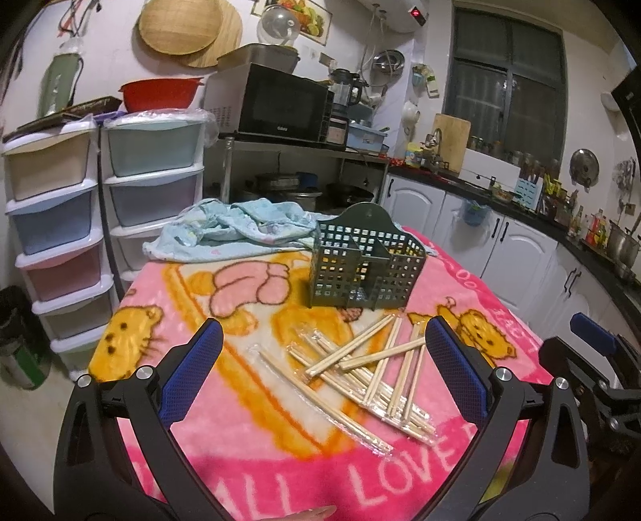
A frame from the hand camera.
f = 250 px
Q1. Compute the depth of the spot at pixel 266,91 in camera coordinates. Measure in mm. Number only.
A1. 701

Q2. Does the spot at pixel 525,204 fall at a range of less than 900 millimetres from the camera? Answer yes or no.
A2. no

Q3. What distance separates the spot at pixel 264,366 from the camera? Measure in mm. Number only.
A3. 270

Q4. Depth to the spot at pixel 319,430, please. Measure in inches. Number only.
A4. 8.1

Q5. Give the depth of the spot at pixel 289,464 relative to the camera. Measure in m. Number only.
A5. 0.165

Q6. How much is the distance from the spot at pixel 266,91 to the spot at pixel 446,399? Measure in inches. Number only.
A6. 37.0

